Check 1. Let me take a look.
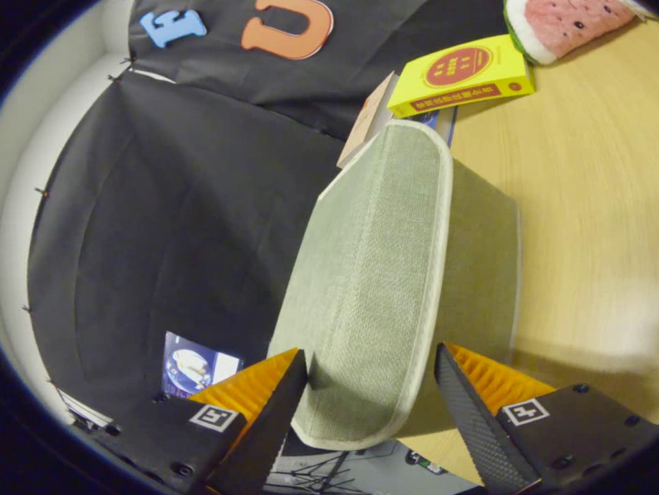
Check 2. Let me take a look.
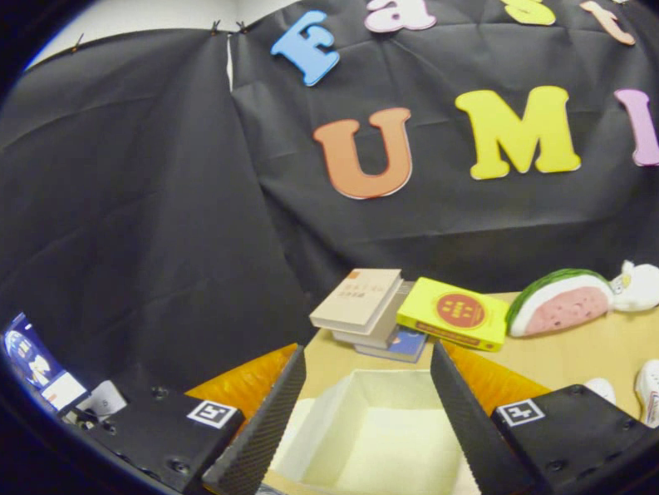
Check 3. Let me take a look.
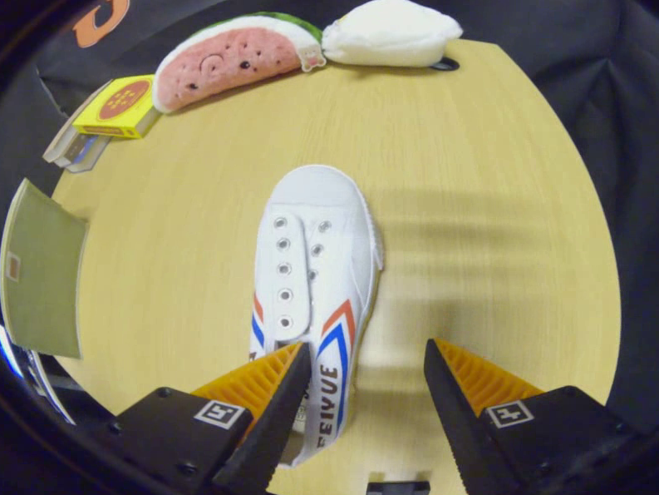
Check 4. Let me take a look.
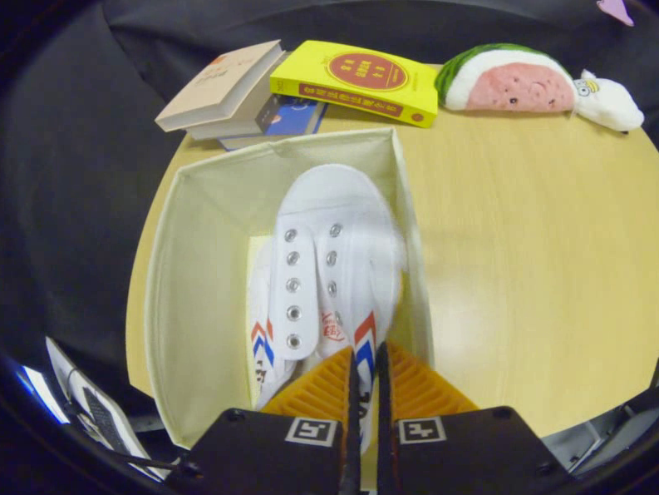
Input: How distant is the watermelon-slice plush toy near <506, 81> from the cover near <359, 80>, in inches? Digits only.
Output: 9.4
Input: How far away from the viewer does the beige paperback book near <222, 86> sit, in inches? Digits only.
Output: 13.1
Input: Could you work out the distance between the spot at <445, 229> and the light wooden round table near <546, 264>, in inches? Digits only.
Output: 5.8
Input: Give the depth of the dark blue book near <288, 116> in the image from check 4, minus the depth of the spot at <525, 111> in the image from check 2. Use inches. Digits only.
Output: -5.0
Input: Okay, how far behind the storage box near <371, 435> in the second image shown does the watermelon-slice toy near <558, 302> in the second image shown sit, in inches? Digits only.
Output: 2.2
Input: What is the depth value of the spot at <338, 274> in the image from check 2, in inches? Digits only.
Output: 41.8
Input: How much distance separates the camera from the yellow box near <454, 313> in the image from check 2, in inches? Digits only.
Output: 22.1
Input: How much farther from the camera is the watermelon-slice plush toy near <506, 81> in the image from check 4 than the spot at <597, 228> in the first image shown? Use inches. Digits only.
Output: 5.0
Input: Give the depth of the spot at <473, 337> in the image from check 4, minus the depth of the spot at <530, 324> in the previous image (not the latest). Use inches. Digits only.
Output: 4.0
